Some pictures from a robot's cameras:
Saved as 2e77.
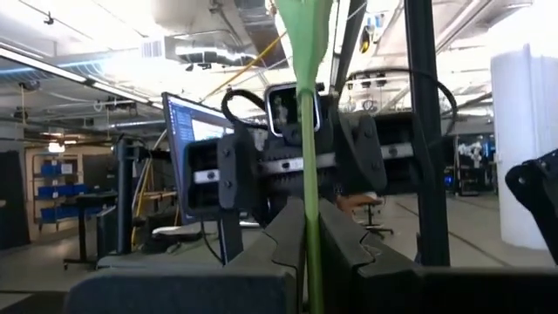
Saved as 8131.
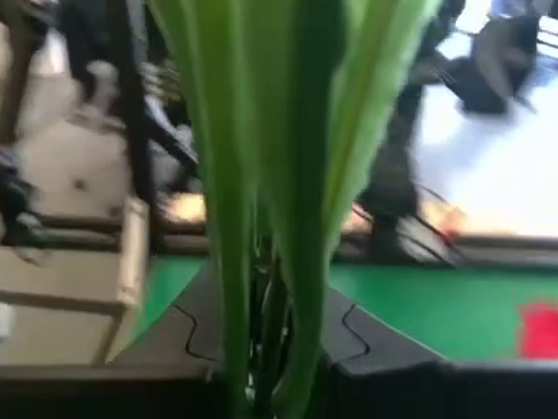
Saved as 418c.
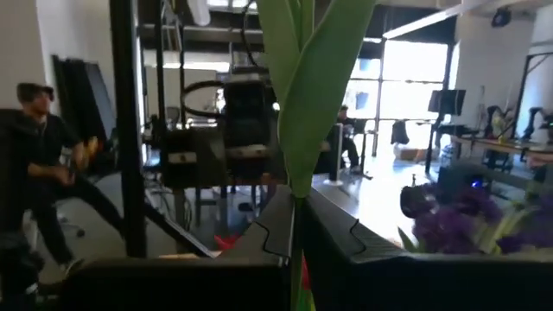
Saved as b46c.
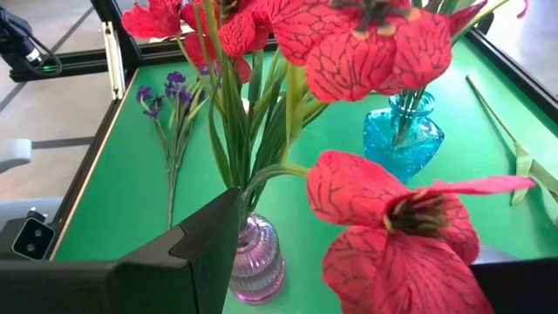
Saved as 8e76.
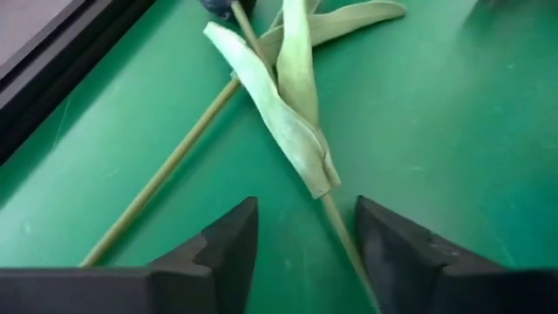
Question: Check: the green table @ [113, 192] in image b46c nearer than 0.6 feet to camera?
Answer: no

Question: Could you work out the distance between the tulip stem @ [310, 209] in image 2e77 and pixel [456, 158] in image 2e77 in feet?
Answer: 22.0

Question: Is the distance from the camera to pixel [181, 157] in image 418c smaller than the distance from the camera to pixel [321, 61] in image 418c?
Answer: no

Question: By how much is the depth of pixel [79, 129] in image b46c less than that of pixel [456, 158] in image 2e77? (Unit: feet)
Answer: 13.0

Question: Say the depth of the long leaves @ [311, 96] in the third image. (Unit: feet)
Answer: 0.3

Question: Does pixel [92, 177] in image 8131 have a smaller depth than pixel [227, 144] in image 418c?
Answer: no

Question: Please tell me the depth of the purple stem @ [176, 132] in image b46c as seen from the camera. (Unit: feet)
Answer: 1.5

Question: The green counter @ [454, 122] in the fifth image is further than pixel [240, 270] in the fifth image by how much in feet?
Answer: 0.2

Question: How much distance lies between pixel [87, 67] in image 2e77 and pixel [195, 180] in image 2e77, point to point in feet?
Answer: 15.3

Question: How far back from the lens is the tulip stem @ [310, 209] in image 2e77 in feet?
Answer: 0.3

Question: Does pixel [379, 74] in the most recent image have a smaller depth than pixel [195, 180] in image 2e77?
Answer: yes

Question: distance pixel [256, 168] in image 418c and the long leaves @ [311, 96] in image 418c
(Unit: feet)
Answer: 0.7

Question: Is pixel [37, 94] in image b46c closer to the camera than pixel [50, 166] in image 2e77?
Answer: yes

